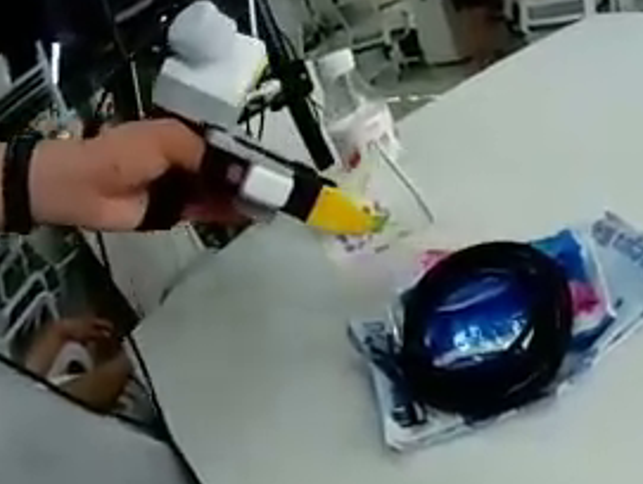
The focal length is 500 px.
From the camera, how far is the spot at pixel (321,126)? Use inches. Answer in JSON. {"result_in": 34.1}
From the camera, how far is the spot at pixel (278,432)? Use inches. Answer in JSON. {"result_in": 13.1}
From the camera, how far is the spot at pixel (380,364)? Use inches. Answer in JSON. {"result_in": 11.7}
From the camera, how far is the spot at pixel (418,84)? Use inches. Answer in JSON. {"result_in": 154.7}
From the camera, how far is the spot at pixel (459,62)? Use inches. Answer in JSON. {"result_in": 156.9}
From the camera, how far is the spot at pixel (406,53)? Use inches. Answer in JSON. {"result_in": 174.1}
